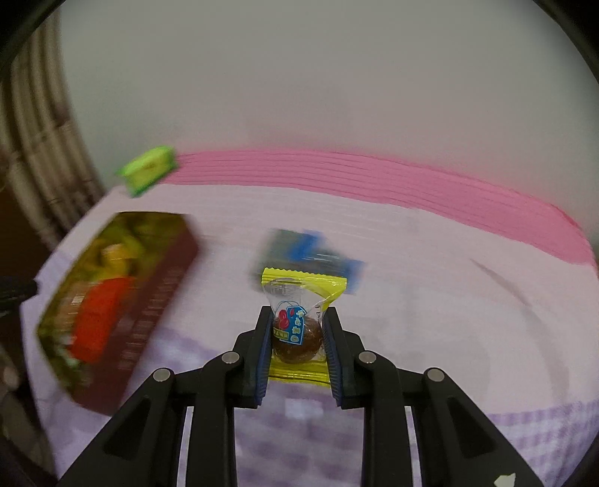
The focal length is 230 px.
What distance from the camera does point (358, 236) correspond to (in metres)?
0.26

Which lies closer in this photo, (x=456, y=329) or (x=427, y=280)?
(x=456, y=329)

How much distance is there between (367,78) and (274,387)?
1.435 feet

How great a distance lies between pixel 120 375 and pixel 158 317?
7.5cm

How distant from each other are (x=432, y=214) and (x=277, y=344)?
273mm

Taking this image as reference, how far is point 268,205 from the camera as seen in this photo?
1.036 feet

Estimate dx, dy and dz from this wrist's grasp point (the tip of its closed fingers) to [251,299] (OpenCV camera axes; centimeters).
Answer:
(-4.5, 0.7, 8.6)

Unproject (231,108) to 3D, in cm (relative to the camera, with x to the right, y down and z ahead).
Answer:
(-13.9, -30.9, 40.7)

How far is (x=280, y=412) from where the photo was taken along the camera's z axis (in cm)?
14.3

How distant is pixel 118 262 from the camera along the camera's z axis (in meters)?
0.23

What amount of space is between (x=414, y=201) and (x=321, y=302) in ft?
0.88

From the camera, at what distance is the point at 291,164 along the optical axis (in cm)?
39.8

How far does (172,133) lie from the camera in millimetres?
496

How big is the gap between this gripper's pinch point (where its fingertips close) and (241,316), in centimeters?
9.3

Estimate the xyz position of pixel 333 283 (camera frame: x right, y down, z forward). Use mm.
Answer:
(16, 14, 104)

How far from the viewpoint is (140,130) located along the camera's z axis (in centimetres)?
51.1

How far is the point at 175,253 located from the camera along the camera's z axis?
217 millimetres

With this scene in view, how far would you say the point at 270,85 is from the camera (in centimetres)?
35.1

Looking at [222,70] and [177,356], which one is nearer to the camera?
[177,356]

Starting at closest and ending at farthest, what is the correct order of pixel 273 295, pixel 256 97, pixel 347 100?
pixel 273 295 < pixel 347 100 < pixel 256 97

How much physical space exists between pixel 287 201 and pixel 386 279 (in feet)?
0.57

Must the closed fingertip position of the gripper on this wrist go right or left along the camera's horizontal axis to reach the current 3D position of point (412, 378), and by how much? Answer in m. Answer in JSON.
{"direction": "right", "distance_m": 0.039}

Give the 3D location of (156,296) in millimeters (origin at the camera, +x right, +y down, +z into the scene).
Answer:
(-138, 42, 194)

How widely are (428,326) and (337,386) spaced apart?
0.476ft

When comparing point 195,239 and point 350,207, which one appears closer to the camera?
point 195,239

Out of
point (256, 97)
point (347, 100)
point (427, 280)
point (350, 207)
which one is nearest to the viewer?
point (427, 280)

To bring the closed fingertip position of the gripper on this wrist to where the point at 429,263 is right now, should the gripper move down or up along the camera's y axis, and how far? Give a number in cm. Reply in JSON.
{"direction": "up", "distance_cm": 2.6}
